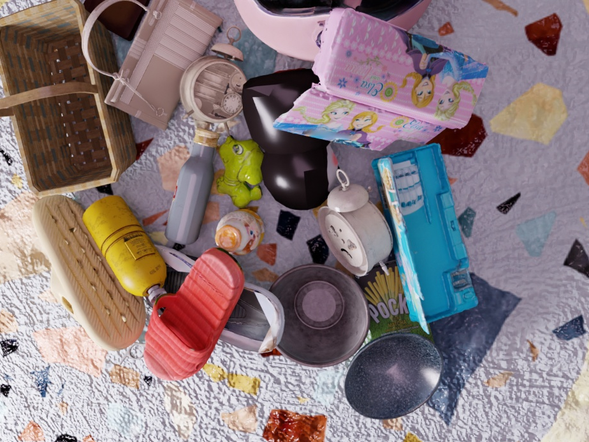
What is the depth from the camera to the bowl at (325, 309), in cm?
82.5
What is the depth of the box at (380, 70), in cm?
66.4
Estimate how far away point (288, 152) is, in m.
0.699
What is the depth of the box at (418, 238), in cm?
75.3
